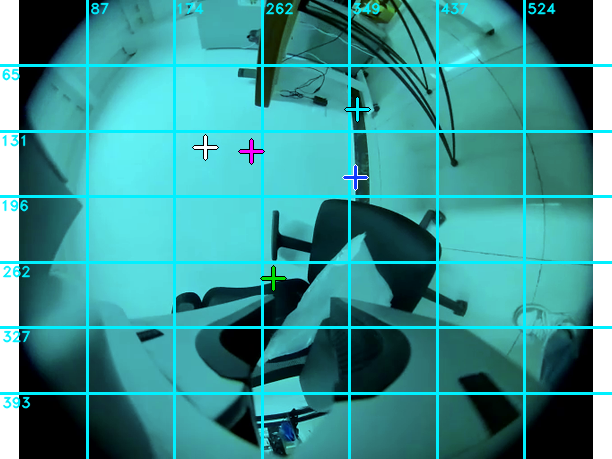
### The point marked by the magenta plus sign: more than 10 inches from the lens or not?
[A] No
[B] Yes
[B] Yes

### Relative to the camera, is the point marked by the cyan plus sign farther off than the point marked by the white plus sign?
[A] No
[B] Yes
[B] Yes

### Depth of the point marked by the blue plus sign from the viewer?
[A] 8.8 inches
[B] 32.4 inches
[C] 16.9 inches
[B] 32.4 inches

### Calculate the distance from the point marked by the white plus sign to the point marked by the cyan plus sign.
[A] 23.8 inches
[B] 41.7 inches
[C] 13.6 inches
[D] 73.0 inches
[B] 41.7 inches

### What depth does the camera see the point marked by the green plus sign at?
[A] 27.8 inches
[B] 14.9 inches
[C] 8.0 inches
[A] 27.8 inches

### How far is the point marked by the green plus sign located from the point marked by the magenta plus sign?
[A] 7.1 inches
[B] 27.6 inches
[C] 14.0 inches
[B] 27.6 inches

